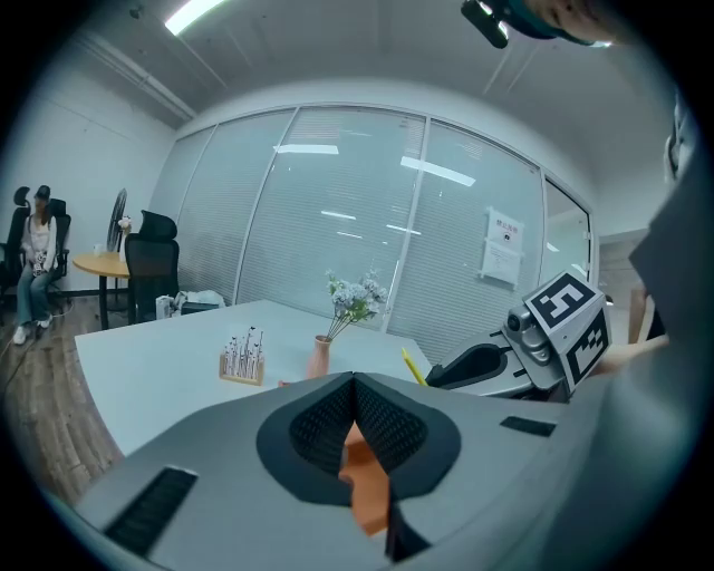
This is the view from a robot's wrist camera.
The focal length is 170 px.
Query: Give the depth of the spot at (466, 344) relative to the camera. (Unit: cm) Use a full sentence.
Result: The spot at (466, 344) has a depth from the camera of 18.7 centimetres.
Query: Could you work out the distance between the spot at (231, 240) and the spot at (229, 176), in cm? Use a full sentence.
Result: The distance separating the spot at (231, 240) and the spot at (229, 176) is roughly 63.8 centimetres.
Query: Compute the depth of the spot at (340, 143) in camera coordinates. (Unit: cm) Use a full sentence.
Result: Seen from the camera, the spot at (340, 143) lies at a depth of 104.5 centimetres.
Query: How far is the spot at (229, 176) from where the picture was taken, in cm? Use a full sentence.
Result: The camera is separated from the spot at (229, 176) by 114.8 centimetres.
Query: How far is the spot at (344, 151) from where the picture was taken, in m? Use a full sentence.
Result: The distance between the lens and the spot at (344, 151) is 1.044 metres.
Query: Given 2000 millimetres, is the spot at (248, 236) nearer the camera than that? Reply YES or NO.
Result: YES
